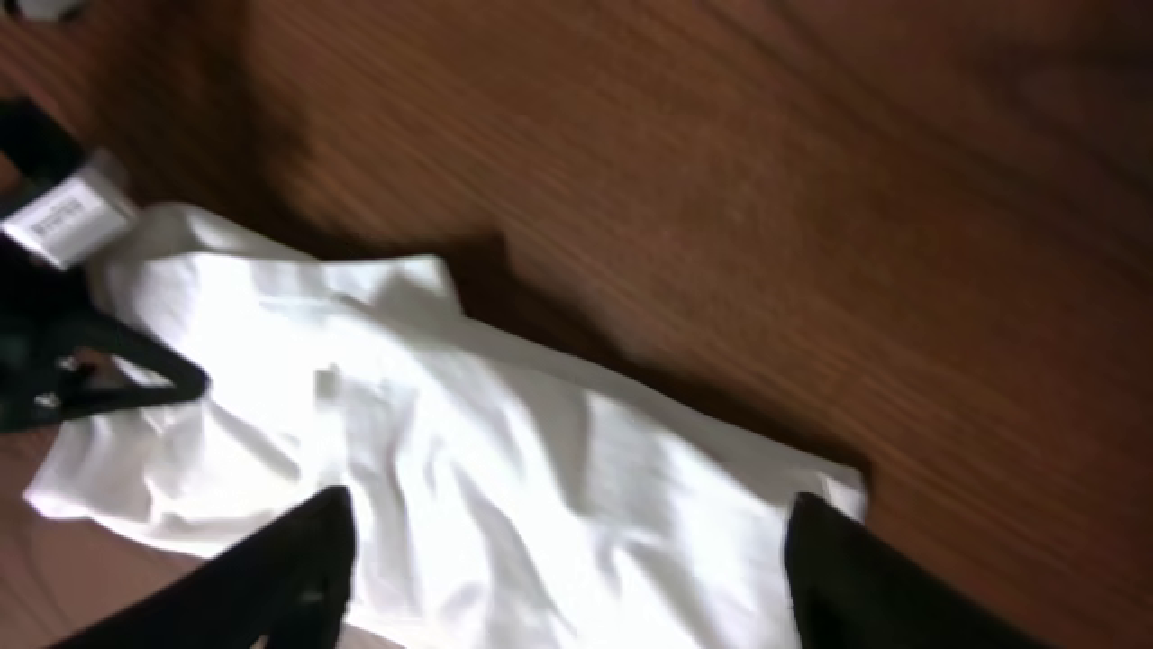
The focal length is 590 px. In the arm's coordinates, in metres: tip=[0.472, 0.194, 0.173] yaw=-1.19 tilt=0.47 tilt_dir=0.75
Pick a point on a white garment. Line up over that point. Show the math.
White garment: at (570, 507)
Where the gripper would land: (640, 404)
Gap right in the image ≈ -0.027 m
Gap up in the image ≈ -0.042 m
Image right, in the arm's axes = (cos(yaw), sin(yaw)) = (cos(-1.19), sin(-1.19)) = (0.372, -0.928)
Image up, in the arm's axes = (-sin(yaw), cos(yaw)) = (0.928, 0.372)
Move = gap right × image right + gap up × image up = -0.027 × (0.372, -0.928) + (-0.042) × (0.928, 0.372) = (-0.049, 0.009) m
New position = tip + move = (0.472, 0.194) + (-0.049, 0.009) = (0.423, 0.203) m
Length of the move = √((-0.049)² + 0.009²) = 0.050 m
Lined up to begin with (within 0.02 m)? 0.050 ≥ 0.02, so no
